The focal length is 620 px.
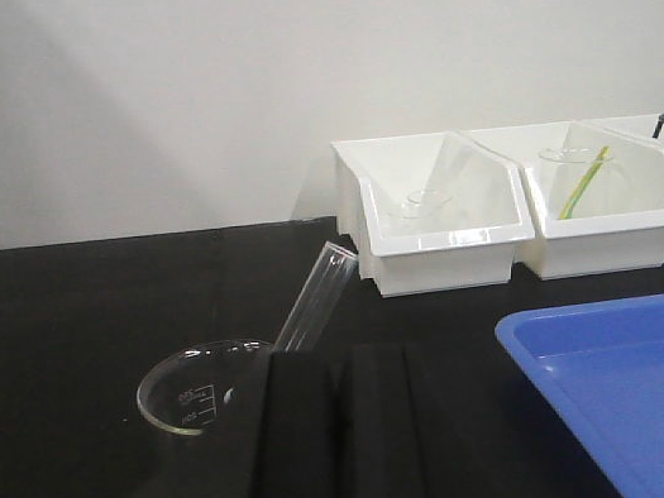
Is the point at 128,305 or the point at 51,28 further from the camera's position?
the point at 51,28

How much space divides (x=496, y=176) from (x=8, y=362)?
0.469m

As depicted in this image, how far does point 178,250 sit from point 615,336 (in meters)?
0.479

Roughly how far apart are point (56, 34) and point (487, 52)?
0.519 m

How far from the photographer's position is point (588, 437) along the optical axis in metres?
0.349

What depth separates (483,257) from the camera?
0.585 meters

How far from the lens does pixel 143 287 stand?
0.646m

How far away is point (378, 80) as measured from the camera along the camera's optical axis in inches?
30.73

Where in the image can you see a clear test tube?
[315,295]

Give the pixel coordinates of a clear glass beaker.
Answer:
[192, 387]

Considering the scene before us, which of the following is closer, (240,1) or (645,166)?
(645,166)

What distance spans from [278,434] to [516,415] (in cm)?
36.5

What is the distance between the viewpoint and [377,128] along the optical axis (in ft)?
2.629

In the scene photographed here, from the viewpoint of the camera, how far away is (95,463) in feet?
1.314

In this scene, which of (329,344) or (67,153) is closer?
(329,344)

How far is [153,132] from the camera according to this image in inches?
30.13

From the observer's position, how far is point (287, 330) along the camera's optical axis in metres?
0.314

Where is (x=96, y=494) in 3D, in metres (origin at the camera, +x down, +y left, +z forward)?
(0.145, 0.139, 0.375)

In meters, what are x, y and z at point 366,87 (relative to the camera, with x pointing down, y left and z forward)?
(-0.204, -0.044, 0.781)
